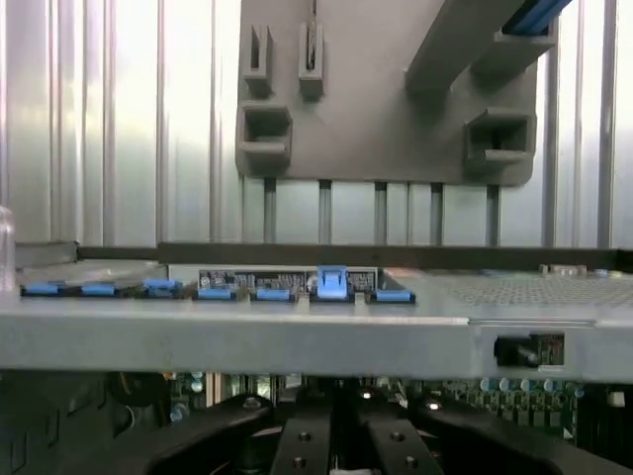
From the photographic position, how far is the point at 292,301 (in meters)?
0.132

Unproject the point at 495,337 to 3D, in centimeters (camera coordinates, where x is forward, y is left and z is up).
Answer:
(11.0, -5.1, -2.7)

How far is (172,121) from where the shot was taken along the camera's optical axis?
0.924 feet

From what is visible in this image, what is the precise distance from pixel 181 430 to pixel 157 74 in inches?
10.56

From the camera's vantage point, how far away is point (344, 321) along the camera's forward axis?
4.39 inches

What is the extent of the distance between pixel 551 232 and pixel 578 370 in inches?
7.78

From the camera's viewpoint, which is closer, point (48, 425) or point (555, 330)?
point (555, 330)

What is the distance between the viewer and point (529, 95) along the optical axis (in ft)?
0.892

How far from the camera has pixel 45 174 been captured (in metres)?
0.281

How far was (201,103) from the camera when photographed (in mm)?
281

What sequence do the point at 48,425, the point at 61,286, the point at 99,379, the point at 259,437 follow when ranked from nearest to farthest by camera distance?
1. the point at 259,437
2. the point at 61,286
3. the point at 48,425
4. the point at 99,379

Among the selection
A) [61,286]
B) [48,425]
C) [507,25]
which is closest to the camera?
[61,286]

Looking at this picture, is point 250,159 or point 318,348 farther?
point 250,159

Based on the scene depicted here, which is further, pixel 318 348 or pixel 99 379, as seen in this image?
pixel 99 379

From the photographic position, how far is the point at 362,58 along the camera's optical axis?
0.274m

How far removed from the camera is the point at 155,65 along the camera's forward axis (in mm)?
281

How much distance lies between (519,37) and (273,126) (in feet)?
0.535

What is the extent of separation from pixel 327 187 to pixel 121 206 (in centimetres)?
15.1

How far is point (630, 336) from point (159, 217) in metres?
0.271

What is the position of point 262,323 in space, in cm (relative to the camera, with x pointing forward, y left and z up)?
(11.2, 1.5, -2.3)

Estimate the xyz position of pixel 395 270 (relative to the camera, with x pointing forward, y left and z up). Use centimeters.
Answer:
(25.5, -5.2, -1.9)

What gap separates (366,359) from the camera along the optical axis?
0.363 feet

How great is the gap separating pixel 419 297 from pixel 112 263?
206 millimetres
